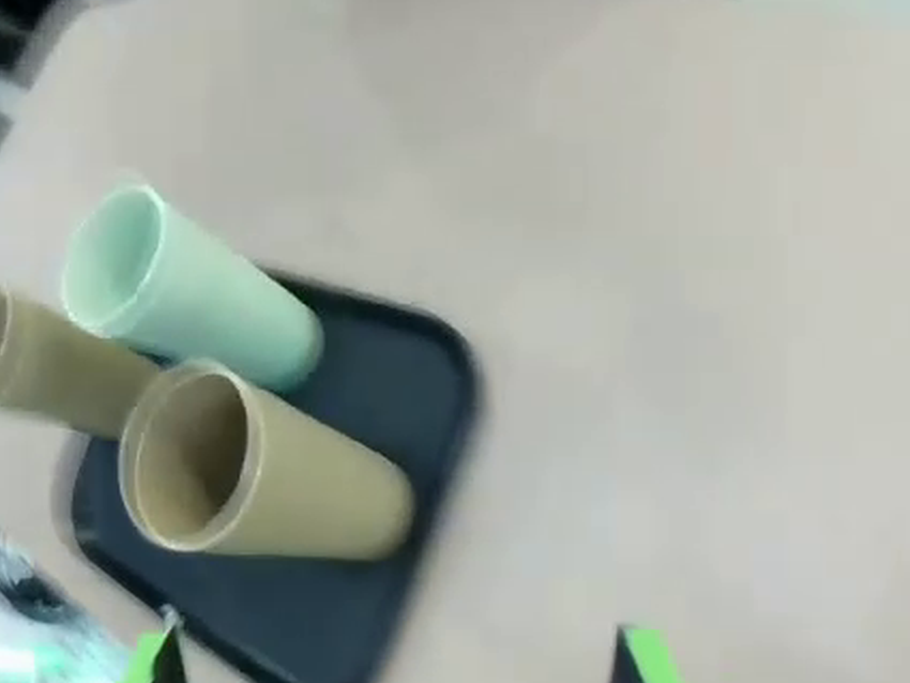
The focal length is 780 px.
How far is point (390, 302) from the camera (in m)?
0.516
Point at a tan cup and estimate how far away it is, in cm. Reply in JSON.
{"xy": [198, 482], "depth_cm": 40.9}
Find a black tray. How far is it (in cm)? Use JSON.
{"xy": [307, 626], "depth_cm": 49.3}
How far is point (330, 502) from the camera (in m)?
0.397
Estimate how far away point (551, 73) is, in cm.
49.1
